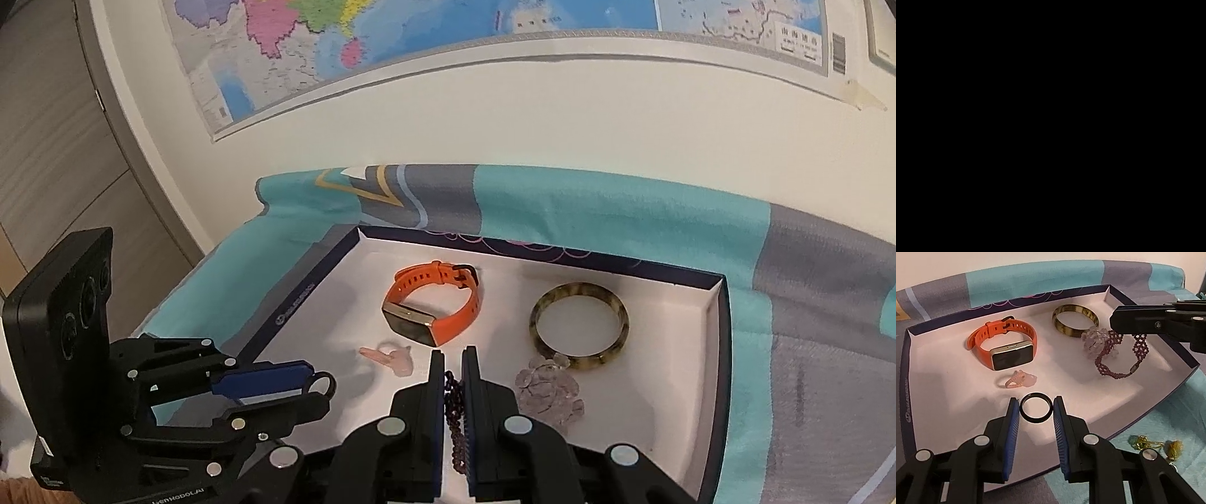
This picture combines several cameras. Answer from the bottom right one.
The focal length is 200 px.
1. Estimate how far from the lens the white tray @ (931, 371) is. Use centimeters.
17.6 cm.
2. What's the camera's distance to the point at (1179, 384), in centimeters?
16.4 cm.
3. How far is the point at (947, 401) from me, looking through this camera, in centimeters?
16.0 cm.
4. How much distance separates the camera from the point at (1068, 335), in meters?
0.231 m.
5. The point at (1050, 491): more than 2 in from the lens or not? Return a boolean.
True
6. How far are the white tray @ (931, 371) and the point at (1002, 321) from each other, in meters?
0.096 m.
